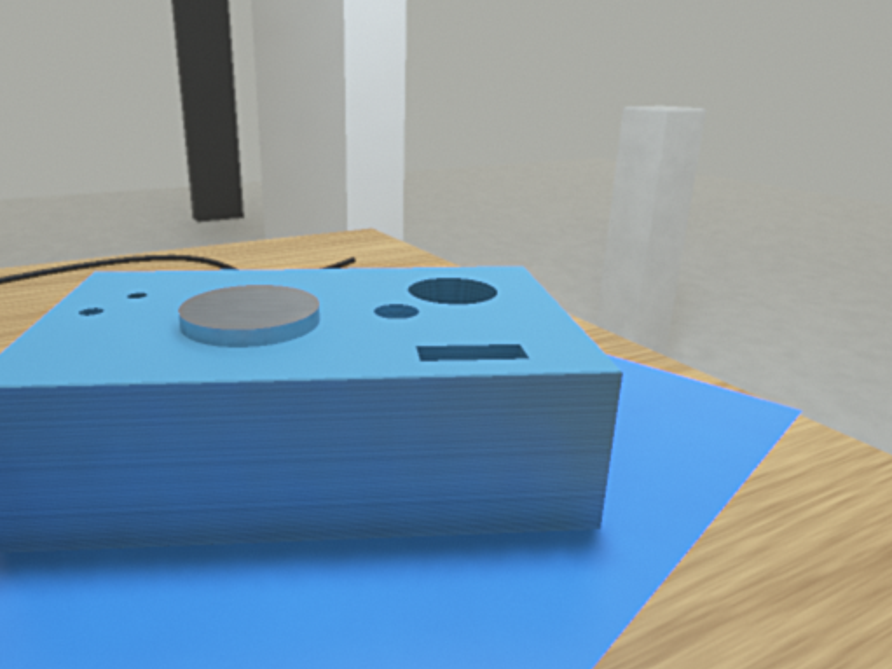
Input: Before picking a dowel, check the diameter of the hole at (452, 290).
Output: Roughly 0.036 metres.
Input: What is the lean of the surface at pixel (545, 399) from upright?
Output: Roughly 0 degrees.
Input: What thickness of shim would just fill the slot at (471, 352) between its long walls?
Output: Roughly 0.013 metres.
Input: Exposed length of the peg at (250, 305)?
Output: Roughly 0.006 metres.
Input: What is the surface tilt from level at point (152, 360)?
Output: Roughly 0 degrees.
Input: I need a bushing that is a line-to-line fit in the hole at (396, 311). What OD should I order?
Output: Roughly 0.017 metres.
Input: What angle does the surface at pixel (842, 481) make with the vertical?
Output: Roughly 90 degrees.
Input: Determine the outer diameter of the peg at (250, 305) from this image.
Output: Roughly 0.048 metres.
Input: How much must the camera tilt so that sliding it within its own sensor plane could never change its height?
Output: Roughly 69 degrees.
